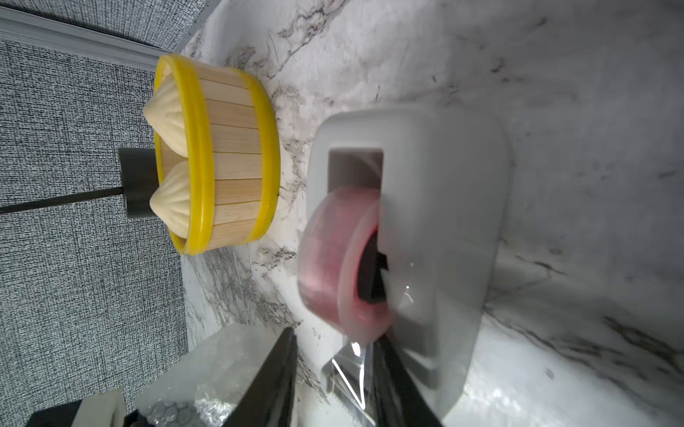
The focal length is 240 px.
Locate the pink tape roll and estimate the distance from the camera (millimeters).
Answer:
(333,258), 64 millimeters

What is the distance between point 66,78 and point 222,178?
56.9 cm

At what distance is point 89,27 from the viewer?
17.67 inches

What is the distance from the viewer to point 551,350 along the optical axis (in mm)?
76

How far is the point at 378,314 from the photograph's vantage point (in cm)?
7.3

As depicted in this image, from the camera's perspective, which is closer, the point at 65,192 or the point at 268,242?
the point at 268,242

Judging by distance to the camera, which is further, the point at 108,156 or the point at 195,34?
the point at 108,156

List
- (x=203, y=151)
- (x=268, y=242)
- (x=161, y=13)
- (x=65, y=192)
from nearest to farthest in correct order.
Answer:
(x=203, y=151)
(x=268, y=242)
(x=161, y=13)
(x=65, y=192)

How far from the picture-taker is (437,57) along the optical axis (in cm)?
9.2

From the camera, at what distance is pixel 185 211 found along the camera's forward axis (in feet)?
0.628

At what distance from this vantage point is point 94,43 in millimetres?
454

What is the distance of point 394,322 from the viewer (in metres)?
0.072

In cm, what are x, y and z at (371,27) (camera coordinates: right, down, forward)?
(1.8, -8.0, 11.3)

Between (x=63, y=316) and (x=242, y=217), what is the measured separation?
65.0 cm

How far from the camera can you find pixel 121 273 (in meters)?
0.572

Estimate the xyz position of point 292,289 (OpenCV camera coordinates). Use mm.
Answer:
(-34, 62, 197)

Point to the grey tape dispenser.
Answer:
(444,221)

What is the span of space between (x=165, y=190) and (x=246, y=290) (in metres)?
0.132

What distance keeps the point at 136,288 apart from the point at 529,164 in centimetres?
78.6
